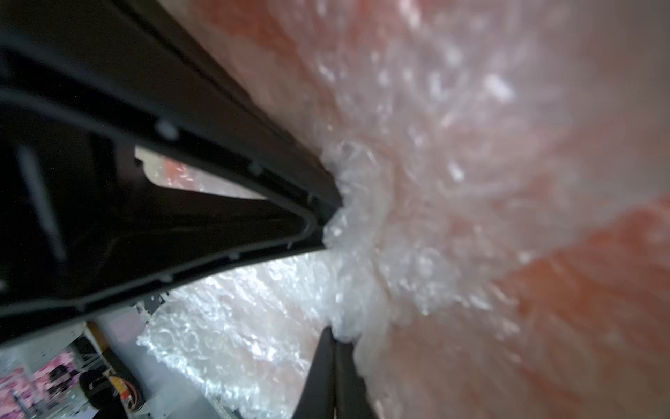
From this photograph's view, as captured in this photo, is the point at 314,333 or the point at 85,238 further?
the point at 314,333

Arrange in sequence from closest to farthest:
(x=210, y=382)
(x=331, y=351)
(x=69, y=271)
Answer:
(x=69, y=271)
(x=331, y=351)
(x=210, y=382)

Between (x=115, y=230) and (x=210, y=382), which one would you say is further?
(x=210, y=382)

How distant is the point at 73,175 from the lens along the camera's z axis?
0.04 metres

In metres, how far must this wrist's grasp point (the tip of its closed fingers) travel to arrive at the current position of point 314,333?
0.01

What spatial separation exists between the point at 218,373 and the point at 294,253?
0.12 meters

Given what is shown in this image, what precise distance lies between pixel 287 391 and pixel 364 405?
83mm

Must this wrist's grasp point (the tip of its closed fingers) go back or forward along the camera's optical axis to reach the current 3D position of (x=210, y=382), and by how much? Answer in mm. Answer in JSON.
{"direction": "forward", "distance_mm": 46}

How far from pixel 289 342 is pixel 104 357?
71.3cm

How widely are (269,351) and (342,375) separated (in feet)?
0.23

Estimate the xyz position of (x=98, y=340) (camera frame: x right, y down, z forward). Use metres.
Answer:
(-0.558, 0.292, 0.557)

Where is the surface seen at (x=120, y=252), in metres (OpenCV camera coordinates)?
(-0.048, 0.009, 0.053)

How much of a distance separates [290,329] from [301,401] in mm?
52

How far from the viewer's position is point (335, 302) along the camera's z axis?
0.08 meters

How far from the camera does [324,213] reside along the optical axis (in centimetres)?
6.4

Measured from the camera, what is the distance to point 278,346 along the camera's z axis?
0.391ft

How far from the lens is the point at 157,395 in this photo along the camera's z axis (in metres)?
0.41

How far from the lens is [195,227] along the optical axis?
0.06m

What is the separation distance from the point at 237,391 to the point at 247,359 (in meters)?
0.02

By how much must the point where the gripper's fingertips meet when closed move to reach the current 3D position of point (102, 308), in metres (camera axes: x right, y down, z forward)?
(-0.050, -0.031, -0.045)

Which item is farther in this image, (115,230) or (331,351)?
(331,351)

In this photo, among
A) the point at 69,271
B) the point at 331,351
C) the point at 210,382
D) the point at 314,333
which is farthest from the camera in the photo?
the point at 210,382

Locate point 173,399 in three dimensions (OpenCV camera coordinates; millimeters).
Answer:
(-242, 270, 355)

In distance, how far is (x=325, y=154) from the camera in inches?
2.81

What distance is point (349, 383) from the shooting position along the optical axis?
6.6 centimetres

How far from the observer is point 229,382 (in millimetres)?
138
